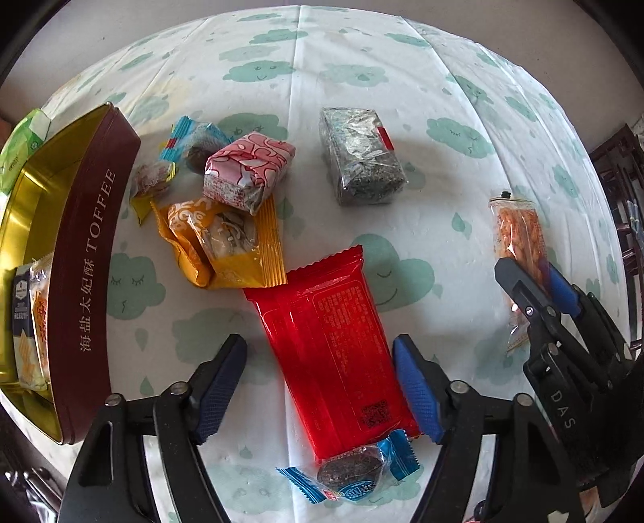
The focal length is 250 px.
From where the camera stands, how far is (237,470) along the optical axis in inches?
4.10

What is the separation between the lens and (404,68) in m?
0.186

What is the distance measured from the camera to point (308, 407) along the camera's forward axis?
4.13 inches

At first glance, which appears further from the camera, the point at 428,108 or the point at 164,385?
the point at 428,108

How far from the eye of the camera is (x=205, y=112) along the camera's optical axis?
0.512 ft

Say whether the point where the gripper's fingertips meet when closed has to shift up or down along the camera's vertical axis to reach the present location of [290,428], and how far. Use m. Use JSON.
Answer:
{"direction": "down", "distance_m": 0.048}

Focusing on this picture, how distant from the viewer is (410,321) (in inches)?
5.10

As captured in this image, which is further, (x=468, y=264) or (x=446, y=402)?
(x=468, y=264)

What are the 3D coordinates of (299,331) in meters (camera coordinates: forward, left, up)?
(0.112, 0.010, -0.027)

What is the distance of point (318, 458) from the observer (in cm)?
10.0

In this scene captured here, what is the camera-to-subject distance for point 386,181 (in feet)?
0.392

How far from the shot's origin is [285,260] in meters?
0.133

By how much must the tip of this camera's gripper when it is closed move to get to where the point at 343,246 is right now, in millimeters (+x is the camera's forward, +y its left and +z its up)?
(6, -13, 50)

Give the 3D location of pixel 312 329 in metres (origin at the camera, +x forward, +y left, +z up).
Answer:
(0.113, 0.004, -0.026)

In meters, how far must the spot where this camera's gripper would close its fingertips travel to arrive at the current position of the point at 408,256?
0.068

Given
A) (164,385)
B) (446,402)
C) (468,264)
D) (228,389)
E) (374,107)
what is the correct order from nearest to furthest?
1. (446,402)
2. (228,389)
3. (164,385)
4. (468,264)
5. (374,107)

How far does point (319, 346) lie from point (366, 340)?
0.022 metres

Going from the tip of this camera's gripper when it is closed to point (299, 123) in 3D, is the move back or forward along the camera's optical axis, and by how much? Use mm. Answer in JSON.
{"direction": "forward", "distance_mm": 25}

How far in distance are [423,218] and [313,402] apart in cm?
12.3

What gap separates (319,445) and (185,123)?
193mm

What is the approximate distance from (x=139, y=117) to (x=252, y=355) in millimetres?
242

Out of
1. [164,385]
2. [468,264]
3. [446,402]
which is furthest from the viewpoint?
[468,264]

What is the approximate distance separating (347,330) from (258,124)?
15.3 cm

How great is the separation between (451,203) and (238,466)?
0.703ft

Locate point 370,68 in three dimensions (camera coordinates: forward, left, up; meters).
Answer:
(0.180, -0.049, 0.203)

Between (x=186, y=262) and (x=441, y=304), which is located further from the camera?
(x=441, y=304)

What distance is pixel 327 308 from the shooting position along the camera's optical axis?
0.115m
